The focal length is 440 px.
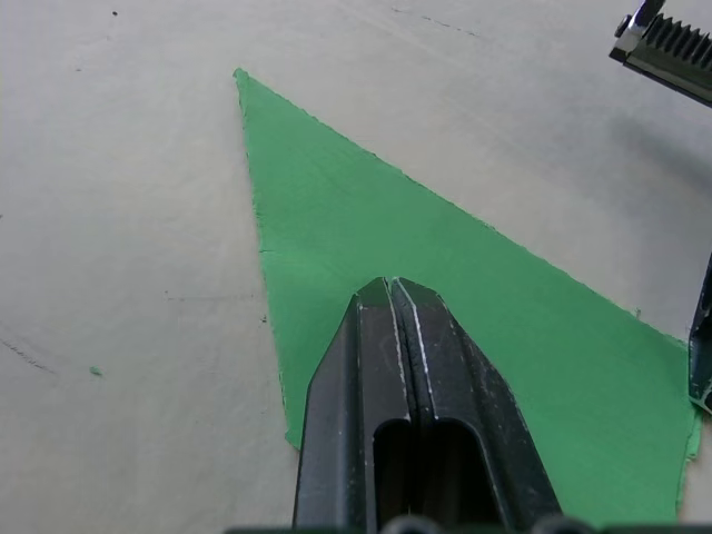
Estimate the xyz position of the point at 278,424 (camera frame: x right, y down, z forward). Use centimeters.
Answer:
(-1.6, 3.3, 9.0)

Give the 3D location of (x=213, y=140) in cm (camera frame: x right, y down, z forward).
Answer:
(-4.0, -3.5, 12.2)

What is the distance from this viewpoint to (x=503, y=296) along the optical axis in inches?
4.20

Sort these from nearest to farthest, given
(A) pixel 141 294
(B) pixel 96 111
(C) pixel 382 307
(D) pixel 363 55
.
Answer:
(C) pixel 382 307 → (A) pixel 141 294 → (B) pixel 96 111 → (D) pixel 363 55

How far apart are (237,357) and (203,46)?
103mm

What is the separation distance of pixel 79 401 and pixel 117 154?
0.213 ft

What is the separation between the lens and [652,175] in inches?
5.42

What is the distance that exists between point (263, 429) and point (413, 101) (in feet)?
0.349

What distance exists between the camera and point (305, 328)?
9.9cm

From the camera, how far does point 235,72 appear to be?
0.135m

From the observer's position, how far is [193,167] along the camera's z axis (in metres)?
0.117

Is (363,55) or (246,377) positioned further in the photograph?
(363,55)

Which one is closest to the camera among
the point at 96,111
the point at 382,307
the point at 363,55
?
the point at 382,307

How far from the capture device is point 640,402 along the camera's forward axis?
3.89 inches

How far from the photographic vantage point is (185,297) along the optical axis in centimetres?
10.0

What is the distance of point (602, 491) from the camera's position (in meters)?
0.089

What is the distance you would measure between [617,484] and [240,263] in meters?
0.096

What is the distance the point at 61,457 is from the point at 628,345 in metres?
0.125

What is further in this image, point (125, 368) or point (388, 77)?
point (388, 77)

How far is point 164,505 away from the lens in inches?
3.20

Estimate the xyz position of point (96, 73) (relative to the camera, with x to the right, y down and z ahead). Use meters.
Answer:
(-0.078, -0.057, 0.130)

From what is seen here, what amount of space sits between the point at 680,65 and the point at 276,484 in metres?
0.152

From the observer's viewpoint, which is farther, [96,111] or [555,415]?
[96,111]
